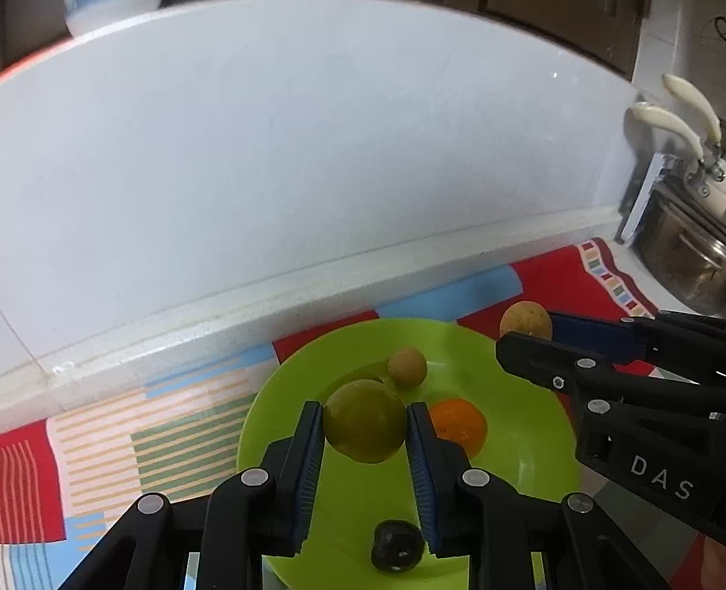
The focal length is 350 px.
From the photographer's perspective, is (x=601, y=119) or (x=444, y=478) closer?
(x=444, y=478)

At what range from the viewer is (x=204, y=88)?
5.68 inches

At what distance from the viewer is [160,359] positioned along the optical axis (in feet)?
0.710

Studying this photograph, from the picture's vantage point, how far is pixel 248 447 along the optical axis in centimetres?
18.8

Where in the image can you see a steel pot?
[695,261]

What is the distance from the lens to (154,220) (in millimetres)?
175

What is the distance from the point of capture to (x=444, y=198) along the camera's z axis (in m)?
0.271

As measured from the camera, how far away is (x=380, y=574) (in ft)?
0.468

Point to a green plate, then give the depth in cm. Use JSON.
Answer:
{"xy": [518, 467], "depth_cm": 19.4}

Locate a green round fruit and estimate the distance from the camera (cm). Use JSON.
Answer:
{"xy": [364, 419], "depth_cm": 9.8}

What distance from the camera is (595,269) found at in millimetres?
370

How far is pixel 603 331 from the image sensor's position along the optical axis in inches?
4.98

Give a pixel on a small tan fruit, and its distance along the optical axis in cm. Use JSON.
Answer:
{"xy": [407, 368], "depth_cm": 23.2}

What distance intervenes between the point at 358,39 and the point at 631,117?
14.87 inches

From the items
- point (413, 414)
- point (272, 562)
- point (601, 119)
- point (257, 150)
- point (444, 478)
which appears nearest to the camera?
point (444, 478)

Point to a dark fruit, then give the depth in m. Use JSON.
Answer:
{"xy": [396, 547], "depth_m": 0.141}

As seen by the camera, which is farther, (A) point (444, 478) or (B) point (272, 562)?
(B) point (272, 562)

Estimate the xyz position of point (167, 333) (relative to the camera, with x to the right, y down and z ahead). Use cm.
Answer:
(-13.8, 2.5, 21.9)

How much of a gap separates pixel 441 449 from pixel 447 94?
0.726ft

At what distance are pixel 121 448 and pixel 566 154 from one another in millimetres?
476

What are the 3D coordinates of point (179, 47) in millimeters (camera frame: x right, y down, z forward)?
(-89, -124, 123)

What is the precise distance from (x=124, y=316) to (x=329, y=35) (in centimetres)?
21.7
